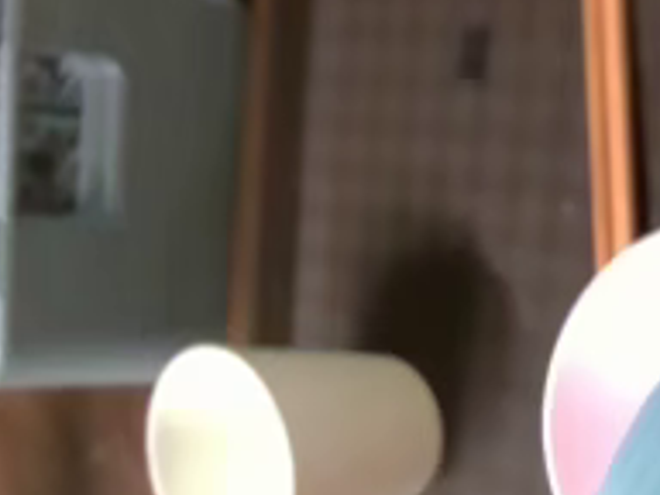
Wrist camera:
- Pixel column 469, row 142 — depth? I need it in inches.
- It's 15.9 in away.
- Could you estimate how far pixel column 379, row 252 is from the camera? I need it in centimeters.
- Roughly 43.7 cm from the viewpoint.
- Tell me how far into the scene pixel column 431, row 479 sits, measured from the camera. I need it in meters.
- It's about 0.414 m away.
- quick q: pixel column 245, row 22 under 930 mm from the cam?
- yes
